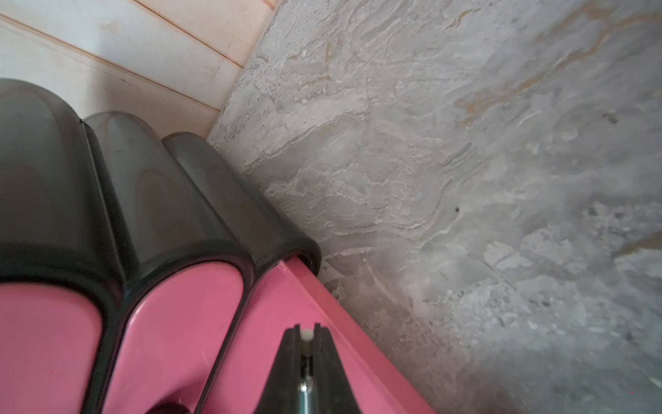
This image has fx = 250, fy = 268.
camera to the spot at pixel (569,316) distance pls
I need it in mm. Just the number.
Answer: 114
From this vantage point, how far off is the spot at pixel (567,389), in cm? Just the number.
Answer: 11.3
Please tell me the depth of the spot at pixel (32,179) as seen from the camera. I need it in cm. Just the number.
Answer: 8.3
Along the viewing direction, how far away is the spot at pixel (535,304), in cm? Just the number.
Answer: 11.9
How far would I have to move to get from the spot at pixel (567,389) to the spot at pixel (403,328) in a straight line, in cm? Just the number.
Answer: 6.6
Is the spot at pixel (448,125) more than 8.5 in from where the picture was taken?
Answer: No.
